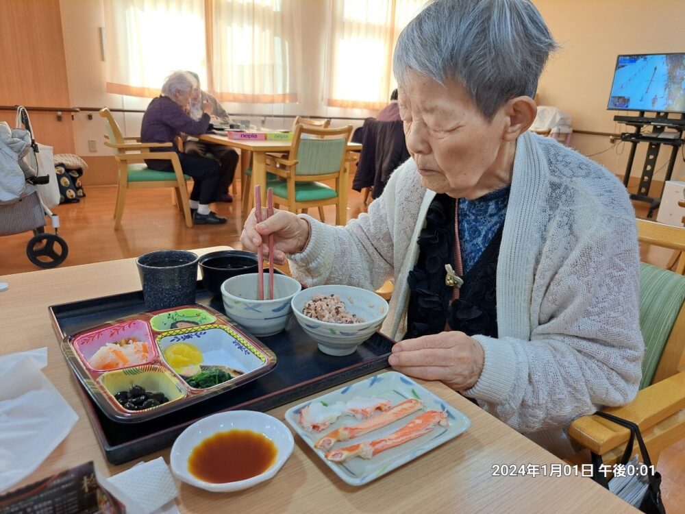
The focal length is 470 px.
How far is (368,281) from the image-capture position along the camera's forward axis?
1216mm

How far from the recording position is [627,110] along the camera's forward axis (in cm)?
592

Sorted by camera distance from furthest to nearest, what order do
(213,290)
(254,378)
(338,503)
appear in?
(213,290), (254,378), (338,503)

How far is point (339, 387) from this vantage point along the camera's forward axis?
71 centimetres

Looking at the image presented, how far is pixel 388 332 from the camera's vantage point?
4.15ft

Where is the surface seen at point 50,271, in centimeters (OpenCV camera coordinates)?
(-68, 3, 109)

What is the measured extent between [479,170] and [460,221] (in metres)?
0.22

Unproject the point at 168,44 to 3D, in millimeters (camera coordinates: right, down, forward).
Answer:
(-1927, -2361, 5207)

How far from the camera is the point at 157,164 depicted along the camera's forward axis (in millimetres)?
4031

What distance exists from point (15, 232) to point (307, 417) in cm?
301

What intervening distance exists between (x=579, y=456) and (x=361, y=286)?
1.92ft

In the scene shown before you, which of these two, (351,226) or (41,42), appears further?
(41,42)

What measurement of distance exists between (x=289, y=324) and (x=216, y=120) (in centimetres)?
442

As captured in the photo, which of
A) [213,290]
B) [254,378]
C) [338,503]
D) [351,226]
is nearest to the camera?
[338,503]

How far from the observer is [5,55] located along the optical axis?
448 cm

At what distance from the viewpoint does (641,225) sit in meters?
1.10

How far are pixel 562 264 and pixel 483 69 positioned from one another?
0.37 meters

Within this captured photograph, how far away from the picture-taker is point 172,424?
600mm

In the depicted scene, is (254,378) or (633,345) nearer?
(254,378)

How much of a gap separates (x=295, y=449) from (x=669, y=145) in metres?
6.67

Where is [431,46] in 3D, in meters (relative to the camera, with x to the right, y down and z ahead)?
(0.14, -0.34, 0.76)

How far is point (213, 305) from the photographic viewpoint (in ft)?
3.13

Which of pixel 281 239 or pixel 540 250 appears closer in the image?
pixel 540 250
